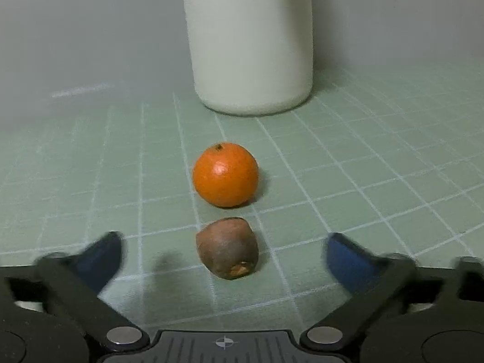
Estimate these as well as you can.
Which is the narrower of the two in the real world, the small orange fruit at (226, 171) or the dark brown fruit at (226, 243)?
the dark brown fruit
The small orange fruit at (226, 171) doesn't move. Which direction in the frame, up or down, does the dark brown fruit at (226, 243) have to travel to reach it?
up
